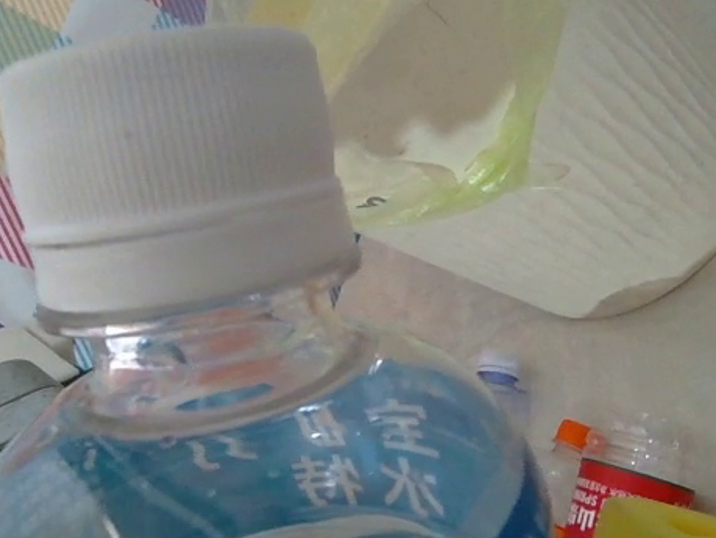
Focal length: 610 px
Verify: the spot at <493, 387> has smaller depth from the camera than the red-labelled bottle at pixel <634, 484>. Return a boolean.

False

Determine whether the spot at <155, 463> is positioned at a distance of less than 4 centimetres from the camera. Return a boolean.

False

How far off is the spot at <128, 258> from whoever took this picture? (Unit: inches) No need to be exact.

3 inches

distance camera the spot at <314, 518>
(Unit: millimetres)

65 millimetres

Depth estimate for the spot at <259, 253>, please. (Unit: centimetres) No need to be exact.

8 centimetres

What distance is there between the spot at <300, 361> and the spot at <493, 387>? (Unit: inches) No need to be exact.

17 inches

